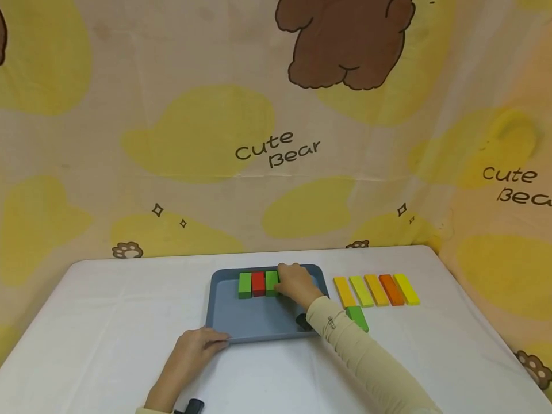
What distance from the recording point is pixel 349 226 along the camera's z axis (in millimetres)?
747

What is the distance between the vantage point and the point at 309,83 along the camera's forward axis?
504 millimetres

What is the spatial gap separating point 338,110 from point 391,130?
0.449 feet

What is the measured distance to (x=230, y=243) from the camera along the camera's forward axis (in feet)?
2.460

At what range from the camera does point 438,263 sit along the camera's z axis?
76.1 cm

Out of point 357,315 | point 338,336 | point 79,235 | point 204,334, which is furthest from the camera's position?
point 79,235

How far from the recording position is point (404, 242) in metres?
0.821

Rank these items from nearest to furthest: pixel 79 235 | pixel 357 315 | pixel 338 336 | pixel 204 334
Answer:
pixel 338 336 < pixel 204 334 < pixel 357 315 < pixel 79 235

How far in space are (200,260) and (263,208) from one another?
0.254m

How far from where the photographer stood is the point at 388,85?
517mm

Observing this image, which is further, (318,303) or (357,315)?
(357,315)

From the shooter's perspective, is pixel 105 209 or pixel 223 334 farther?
pixel 105 209

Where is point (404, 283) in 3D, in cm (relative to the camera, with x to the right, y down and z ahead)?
(33.0, 21.9, 68.6)

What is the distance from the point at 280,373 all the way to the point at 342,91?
61.0 cm

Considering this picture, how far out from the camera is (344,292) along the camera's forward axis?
663mm

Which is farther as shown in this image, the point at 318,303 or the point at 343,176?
the point at 343,176

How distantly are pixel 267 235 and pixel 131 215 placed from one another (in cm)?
33.7

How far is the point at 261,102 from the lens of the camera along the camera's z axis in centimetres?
51.7

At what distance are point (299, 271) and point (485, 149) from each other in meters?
0.522

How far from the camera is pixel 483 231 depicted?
2.042 ft

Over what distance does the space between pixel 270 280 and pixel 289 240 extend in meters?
0.144

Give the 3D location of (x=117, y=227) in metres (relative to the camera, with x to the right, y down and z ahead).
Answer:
(-0.385, 0.056, 0.678)

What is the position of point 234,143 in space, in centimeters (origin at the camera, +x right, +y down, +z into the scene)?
(-8.6, -14.6, 56.6)
